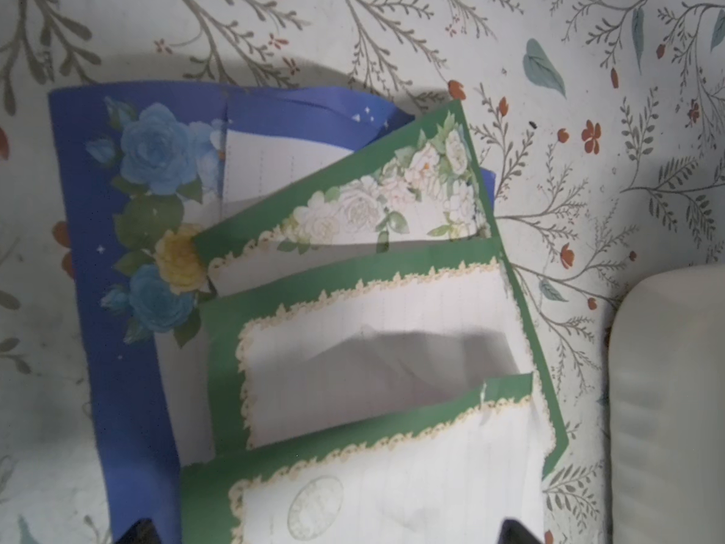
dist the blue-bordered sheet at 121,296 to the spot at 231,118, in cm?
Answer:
5.6 centimetres.
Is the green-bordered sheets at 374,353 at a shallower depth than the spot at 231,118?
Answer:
No.
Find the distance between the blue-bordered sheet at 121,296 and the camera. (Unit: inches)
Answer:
4.2 inches.
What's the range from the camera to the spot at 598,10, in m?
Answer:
0.233 metres.
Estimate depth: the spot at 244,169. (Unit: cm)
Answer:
11.8 centimetres.
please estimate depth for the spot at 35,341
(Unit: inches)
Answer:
4.0 inches.
